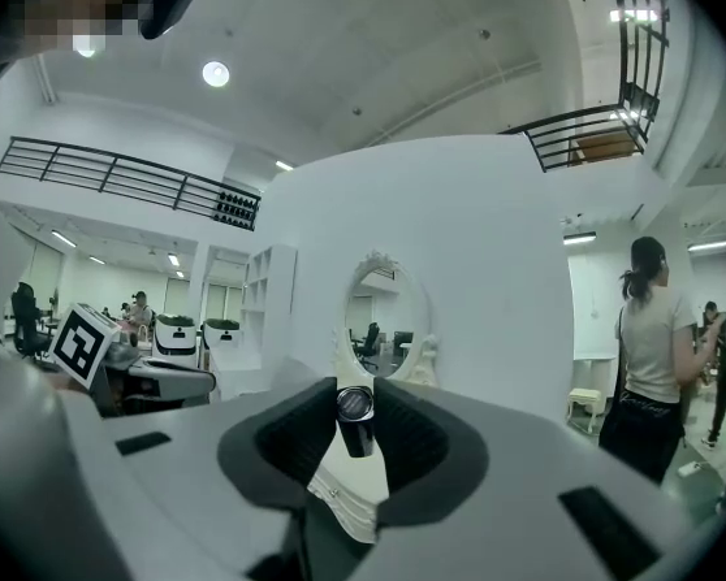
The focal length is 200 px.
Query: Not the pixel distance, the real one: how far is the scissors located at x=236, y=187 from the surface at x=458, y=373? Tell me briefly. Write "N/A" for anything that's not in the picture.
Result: N/A
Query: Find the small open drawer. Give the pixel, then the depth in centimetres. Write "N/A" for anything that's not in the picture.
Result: N/A
